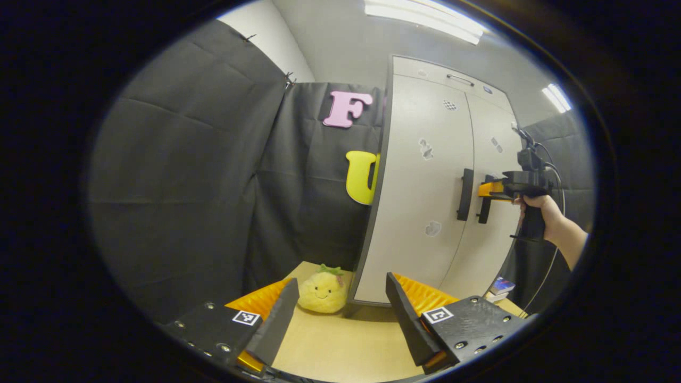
In this picture, how far from the camera is the spot at (249,111) (cm)? Tell me briefly.
73.4 centimetres, roughly.

Can you tell if the spot at (299,207) is closer to the camera than the spot at (463,276)? Answer yes or no.
No.

Which has the larger distance to the camera, the spot at (224,273) or the spot at (316,189)? Answer in a sentence.
The spot at (316,189) is further away.

Depth of the spot at (277,201) from the viewer (cm)? Tell me briefly.
Around 91.2 centimetres.

What's the camera depth reading for the spot at (292,120) (cm)? Tell me briefly.
96.3 centimetres.

I need the actual distance from the spot at (316,189) to the spot at (292,120), not the on-screen one. I need it in cm. Tell me briefly.
Straight line: 52.7 centimetres.

